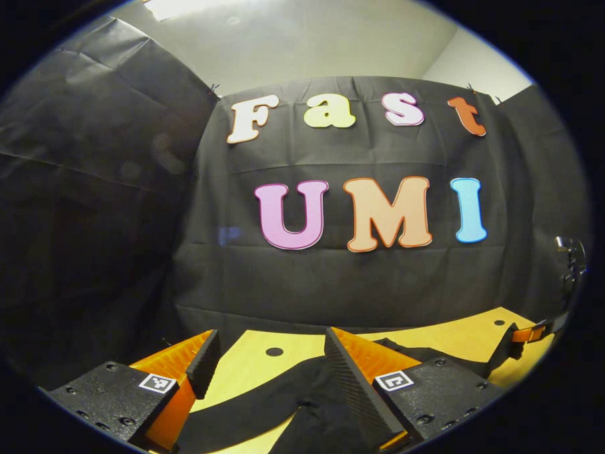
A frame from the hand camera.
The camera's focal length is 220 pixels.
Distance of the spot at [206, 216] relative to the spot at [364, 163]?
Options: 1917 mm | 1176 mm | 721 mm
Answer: 721 mm
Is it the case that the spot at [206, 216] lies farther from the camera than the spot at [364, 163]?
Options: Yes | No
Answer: Yes
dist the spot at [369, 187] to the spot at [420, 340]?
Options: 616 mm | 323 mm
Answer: 616 mm
